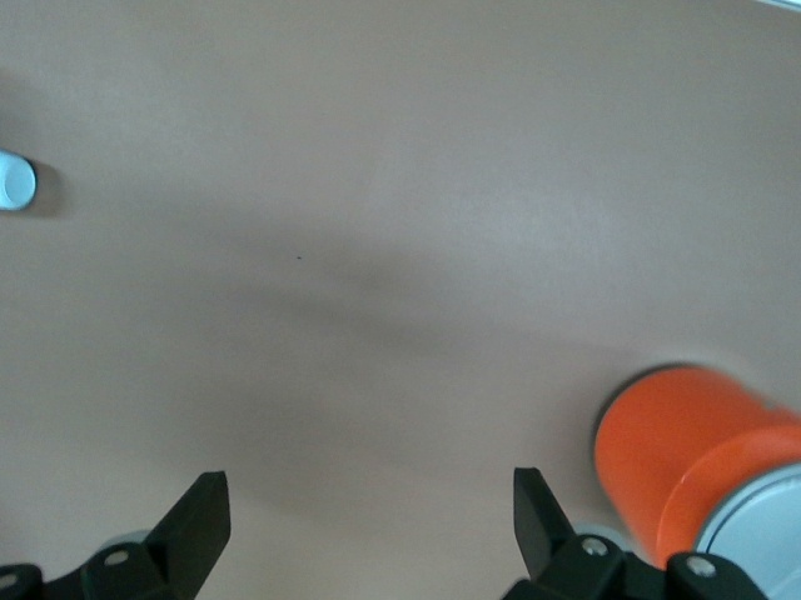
how far do the fingers have to go forward to get to the orange canister
(in cm) Answer in a sentence.
Along the tool axis, the orange canister sits beyond the tool tip by 20.9 cm.
From the jaws, how far left or right is the orange canister (cm)? Answer in a sentence.
Measured sideways from the fingers, the position of the orange canister is 24.0 cm right.
